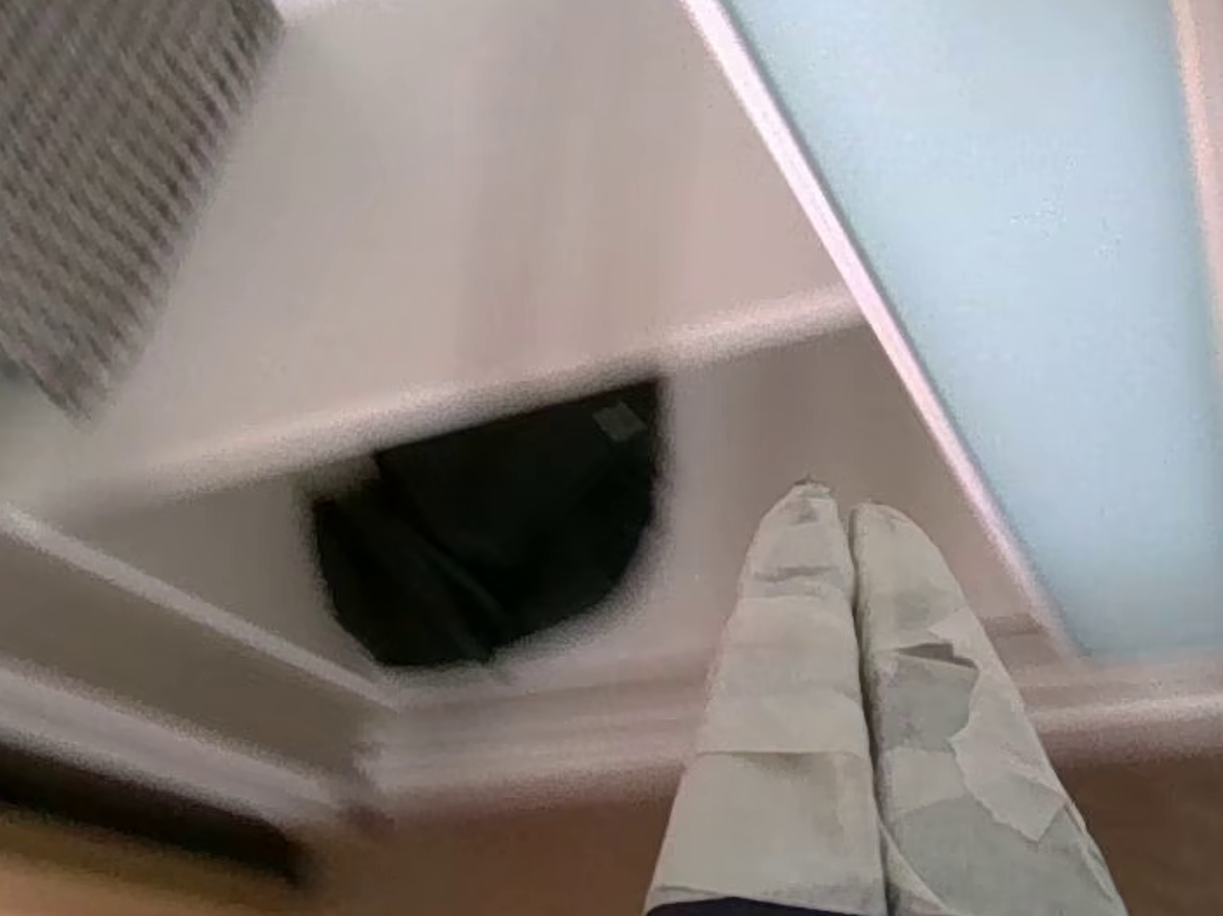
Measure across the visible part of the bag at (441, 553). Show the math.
Physical size ≈ 35.8 cm
Endpoints: (323, 585), (658, 495)
Size in the image = √((658 - 323)² + (585 - 495)²) = 347 px
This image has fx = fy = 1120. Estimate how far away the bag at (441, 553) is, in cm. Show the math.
Distance = focal length · physical size / size in the image = 1120 · 35.8 / 347 = 115.6 cm
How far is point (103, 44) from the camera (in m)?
0.84
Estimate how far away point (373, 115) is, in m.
0.87
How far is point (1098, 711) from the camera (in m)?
0.92
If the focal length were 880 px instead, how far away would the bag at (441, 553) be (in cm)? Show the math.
Distance = focal length · physical size / size in the image = 880 · 35.8 / 347 = 90.8 cm
